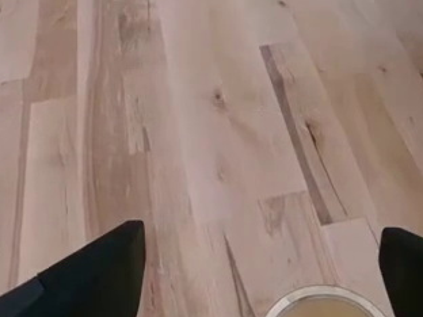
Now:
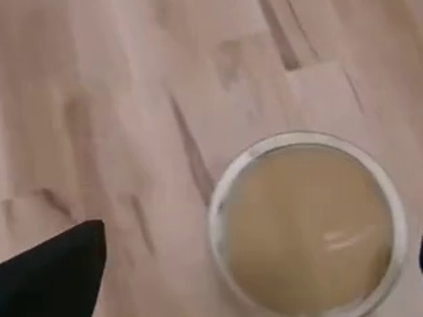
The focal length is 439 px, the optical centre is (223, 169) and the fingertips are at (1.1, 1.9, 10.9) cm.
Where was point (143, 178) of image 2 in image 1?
[196, 306]
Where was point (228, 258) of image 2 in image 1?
out of view
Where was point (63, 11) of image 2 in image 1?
[144, 165]
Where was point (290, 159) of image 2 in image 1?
[319, 307]
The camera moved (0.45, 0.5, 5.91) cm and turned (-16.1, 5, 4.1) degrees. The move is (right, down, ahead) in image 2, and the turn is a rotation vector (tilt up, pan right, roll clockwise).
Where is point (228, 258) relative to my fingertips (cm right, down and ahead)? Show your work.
In image 1: out of view, so can't triangulate
Depth by eye ≈ 12.3 cm
Right of the camera = (x - centre x) × depth / focal length = (228 - 223) × 12.3 / 439 = 0.1 cm
Down from the camera = (y - centre y) × depth / focal length = (258 - 169) × 12.3 / 439 = 2.5 cm
Offset = (right, down, depth) - fingertips = (0.1, 2.5, 12.3) - (1.1, 1.9, 10.9) = (-1.0, 0.6, 1.4) cm
Between the fingers? maybe
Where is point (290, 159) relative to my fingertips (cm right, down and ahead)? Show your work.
In image 1: (319, 307)
Lens distortion: small, but there's too little parallax to triangulate reliably
Depth by eye ≈ 13.2 cm
Right of the camera = (x - centre x) × depth / focal length = (290 - 223) × 13.2 / 439 = 2.0 cm
Down from the camera = (y - centre y) × depth / focal length = (159 - 169) × 13.2 / 439 = -0.3 cm
Offset = (right, down, depth) - fingertips = (2.0, -0.3, 13.2) - (1.1, 1.9, 10.9) = (0.9, -2.2, 2.3) cm
Between the fingers? no
